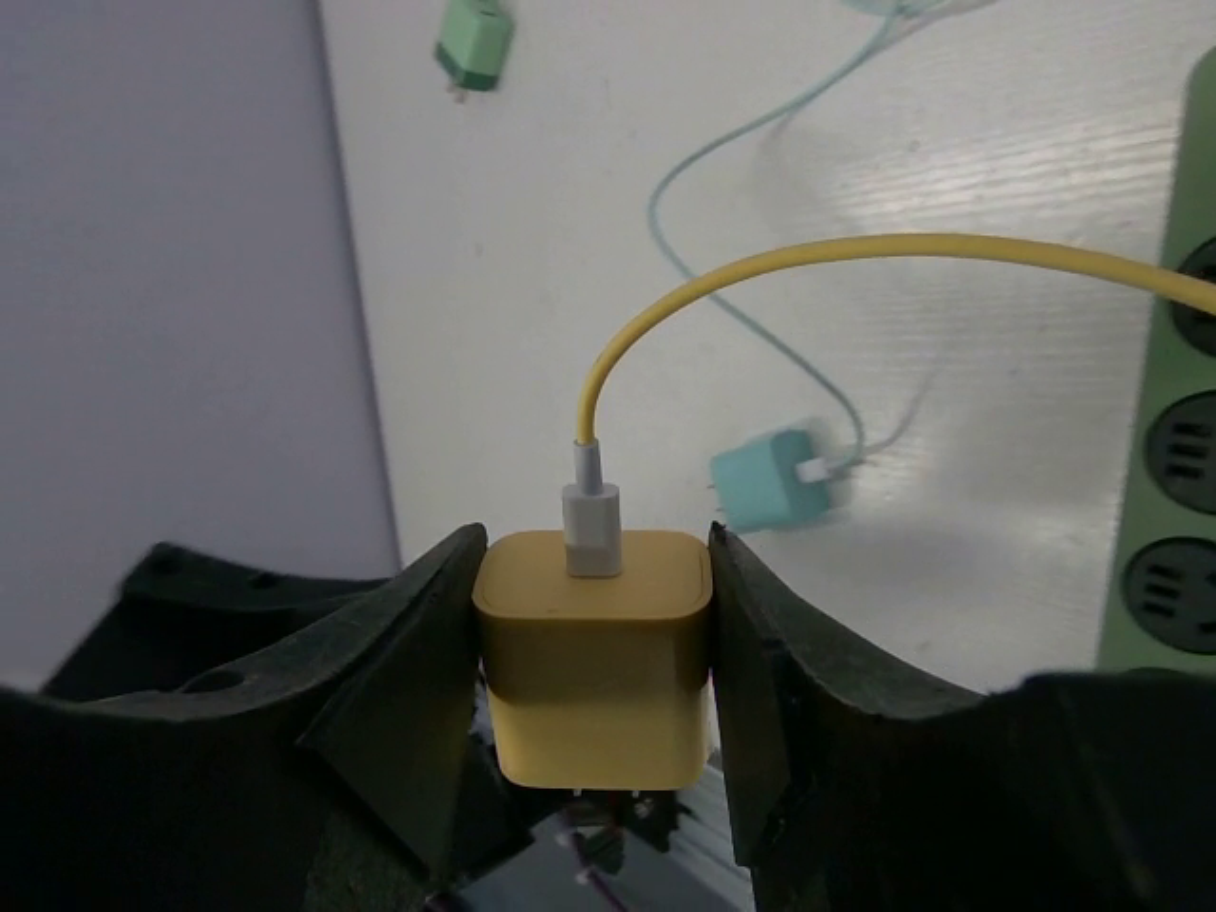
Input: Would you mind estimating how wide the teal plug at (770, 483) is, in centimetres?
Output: 5.5 cm.
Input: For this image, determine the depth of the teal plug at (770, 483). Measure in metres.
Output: 0.341 m.
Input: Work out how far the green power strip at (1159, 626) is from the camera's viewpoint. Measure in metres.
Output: 0.232 m.
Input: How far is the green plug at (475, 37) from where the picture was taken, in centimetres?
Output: 44.7 cm.
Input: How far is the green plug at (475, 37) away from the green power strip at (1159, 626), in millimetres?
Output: 454 mm.
